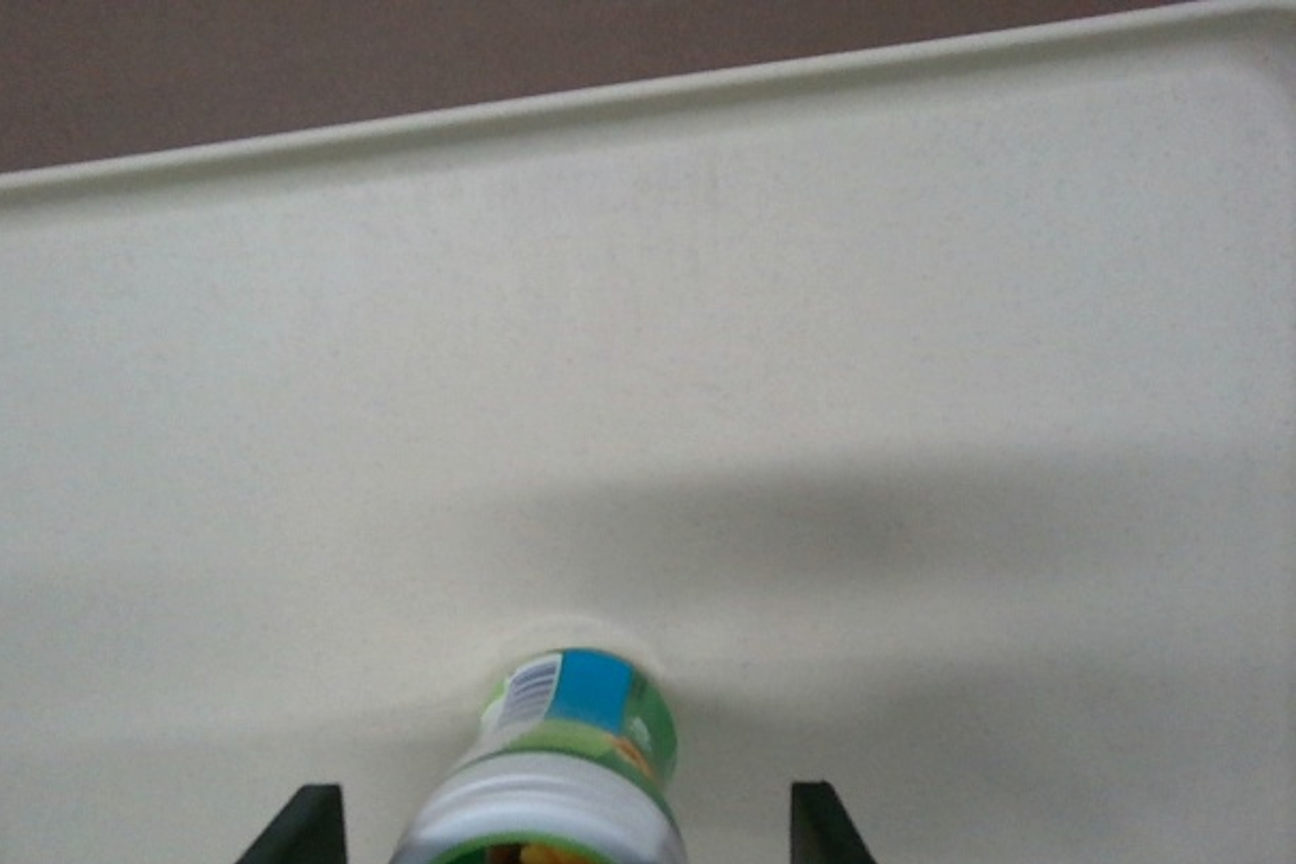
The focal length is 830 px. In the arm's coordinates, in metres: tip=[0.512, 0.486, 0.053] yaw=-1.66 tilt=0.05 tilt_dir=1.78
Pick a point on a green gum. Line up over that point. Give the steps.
Green gum: at (547, 856)
Going straight down, the gripper lands at: (571, 795)
Gap right in the image ≈ 0.000 m
Gap up in the image ≈ 0.006 m, ignoring height (the point only appears below the landing spot because of the viewpoint)
Image right, in the arm's axes = (cos(yaw), sin(yaw)) = (cos(-1.66), sin(-1.66)) = (-0.089, -0.996)
Image up, in the arm's axes = (-sin(yaw), cos(yaw)) = (0.996, -0.089)
Move = gap right × image right + gap up × image up = 0.000 × (-0.089, -0.996) + 0.006 × (0.996, -0.089) = (0.006, -0.001) m
New position = tip + move = (0.512, 0.486) + (0.006, -0.001) = (0.518, 0.485) m
Length of the move = √(0.006² + (-0.001)²) = 0.006 m
Lined up before moving (within 0.02 m)? 0.006 < 0.02, so yes
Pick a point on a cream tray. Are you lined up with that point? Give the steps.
Cream tray: at (891, 321)
Going straight down, the gripper lands at: (571, 795)
Gap right in the image ≈ 0.071 m
Gap up in the image ≈ 0.091 m
Image right, in the arm's axes = (cos(yaw), sin(yaw)) = (cos(-1.66), sin(-1.66)) = (-0.089, -0.996)
Image up, in the arm's axes = (-sin(yaw), cos(yaw)) = (0.996, -0.089)
Move = gap right × image right + gap up × image up = 0.071 × (-0.089, -0.996) + 0.091 × (0.996, -0.089) = (0.084, -0.079) m
New position = tip + move = (0.512, 0.486) + (0.084, -0.079) = (0.596, 0.407) m
Length of the move = √(0.084² + (-0.079)²) = 0.115 m
Lined up (within 0.02 m)? 0.115 ≥ 0.02, so no
